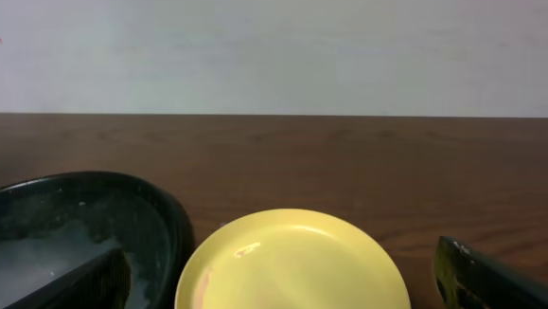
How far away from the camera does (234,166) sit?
47.3cm

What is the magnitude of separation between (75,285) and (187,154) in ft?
1.487

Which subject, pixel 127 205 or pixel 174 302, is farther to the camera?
pixel 127 205

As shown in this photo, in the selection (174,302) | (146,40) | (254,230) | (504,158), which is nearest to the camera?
(174,302)

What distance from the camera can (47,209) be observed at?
396 millimetres

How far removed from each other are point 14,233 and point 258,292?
1.007 feet

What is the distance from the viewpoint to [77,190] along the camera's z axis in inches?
16.70

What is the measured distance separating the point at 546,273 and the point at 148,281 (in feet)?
1.216

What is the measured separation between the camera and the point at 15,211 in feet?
1.291

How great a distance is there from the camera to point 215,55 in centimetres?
59.2

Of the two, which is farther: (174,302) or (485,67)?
(485,67)

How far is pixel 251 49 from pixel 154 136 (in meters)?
0.245

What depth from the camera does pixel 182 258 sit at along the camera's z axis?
30.9 centimetres

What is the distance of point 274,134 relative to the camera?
0.565 metres

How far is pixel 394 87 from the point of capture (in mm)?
573

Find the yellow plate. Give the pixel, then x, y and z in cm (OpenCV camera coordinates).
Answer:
(294, 270), at (2.0, 11.0, 29.0)

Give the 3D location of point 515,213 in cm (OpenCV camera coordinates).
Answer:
(27.8, 6.8, 35.1)

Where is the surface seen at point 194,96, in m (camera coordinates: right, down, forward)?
(-0.166, -0.121, 0.640)
